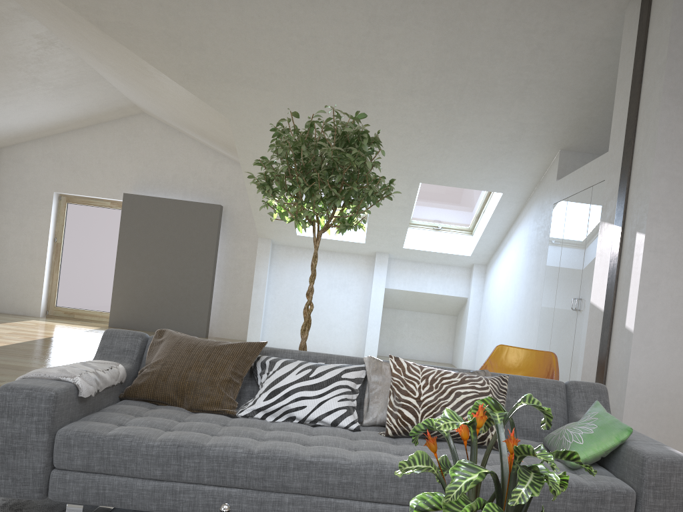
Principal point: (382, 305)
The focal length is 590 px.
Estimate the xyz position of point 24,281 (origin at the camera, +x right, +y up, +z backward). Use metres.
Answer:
(-6.10, 0.40, -10.09)

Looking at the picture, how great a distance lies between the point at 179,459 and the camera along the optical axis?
2081 millimetres

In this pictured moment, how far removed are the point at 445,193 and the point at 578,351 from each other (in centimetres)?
367

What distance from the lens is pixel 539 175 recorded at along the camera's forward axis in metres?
7.00

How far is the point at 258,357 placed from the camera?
2.86 meters

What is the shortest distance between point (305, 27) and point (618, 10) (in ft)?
8.62

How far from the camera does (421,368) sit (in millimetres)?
2637

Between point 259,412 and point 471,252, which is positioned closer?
point 259,412

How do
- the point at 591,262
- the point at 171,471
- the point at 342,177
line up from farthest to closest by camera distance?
1. the point at 591,262
2. the point at 342,177
3. the point at 171,471

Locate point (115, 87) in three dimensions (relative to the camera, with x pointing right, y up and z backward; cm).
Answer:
(-403, 327, -891)

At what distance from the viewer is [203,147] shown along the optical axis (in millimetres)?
10180

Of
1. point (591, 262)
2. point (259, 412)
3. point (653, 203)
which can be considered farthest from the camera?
point (591, 262)

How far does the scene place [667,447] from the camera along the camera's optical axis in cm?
232

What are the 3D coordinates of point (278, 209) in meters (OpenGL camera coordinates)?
(-0.57, 0.52, -3.22)

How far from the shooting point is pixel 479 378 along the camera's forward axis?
2644mm

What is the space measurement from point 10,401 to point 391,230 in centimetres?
686

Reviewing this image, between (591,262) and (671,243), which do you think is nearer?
(671,243)

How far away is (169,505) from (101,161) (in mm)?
9517

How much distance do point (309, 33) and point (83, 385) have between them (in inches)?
163

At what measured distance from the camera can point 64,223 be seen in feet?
33.8

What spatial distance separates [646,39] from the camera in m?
4.30

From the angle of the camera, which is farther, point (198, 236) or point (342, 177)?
point (198, 236)

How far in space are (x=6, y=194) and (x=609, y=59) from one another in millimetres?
9683
